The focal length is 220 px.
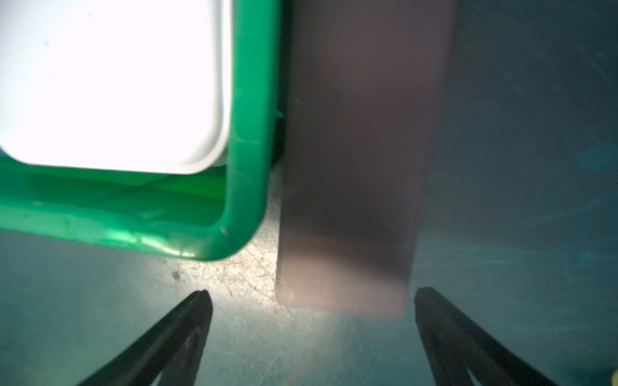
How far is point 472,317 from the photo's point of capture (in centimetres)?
13.3

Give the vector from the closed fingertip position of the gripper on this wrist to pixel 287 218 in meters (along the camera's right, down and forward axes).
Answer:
(-0.011, -0.035, 0.009)

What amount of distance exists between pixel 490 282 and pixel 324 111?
0.135 meters

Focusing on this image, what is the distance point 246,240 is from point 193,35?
0.194 feet

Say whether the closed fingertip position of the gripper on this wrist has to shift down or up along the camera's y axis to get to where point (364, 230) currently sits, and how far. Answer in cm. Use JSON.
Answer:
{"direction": "up", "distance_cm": 3.0}

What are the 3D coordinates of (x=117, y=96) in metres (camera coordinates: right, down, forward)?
(-0.060, -0.026, 0.068)

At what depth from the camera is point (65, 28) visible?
0.215 ft

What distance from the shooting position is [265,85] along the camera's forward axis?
0.061 metres

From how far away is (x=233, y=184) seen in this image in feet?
0.213

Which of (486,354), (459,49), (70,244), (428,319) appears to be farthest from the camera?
(70,244)

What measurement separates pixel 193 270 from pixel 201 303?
0.187ft

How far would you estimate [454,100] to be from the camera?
11.4cm

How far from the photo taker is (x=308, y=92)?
94mm

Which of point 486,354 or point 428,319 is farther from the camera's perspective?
point 428,319

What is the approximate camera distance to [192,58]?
6.5 centimetres

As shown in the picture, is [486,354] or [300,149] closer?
[486,354]

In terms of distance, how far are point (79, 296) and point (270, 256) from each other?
136mm

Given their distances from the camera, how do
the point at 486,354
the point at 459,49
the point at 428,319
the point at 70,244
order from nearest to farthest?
the point at 486,354 < the point at 428,319 < the point at 459,49 < the point at 70,244

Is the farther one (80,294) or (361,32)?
(80,294)

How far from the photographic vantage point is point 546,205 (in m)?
0.120

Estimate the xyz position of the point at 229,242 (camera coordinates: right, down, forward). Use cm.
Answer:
(-2.5, 1.7, 6.7)

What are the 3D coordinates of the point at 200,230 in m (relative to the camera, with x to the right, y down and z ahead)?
(-0.033, 0.013, 0.065)

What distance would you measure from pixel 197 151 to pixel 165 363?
0.215 feet

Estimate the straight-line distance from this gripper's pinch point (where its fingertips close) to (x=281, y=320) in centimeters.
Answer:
5.9

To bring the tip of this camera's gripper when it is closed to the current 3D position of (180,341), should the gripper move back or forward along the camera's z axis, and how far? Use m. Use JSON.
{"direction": "back", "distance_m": 0.018}

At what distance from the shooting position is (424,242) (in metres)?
0.127

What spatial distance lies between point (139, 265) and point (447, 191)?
19.5 cm
